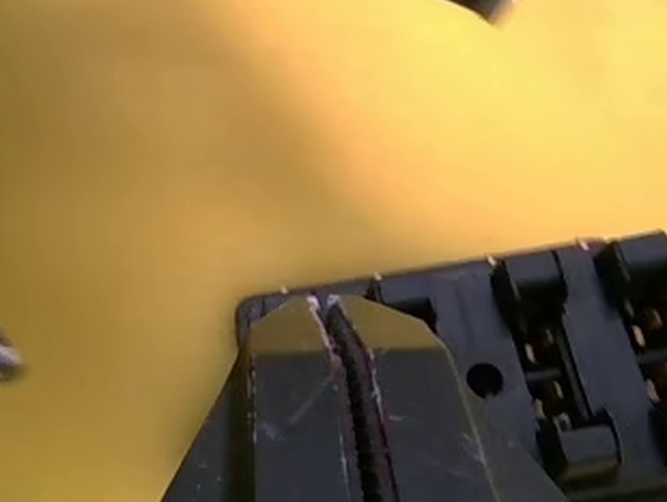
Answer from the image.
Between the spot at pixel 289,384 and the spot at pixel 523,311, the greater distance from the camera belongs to the spot at pixel 523,311.
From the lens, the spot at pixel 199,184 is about 5.8 inches away.
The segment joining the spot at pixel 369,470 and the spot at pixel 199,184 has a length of 3.5 inches.
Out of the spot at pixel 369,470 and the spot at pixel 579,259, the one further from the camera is the spot at pixel 579,259.
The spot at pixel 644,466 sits 4.9 inches from the camera.
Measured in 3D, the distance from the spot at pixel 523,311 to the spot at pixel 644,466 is 1.1 inches.
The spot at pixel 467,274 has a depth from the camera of 5.4 inches.
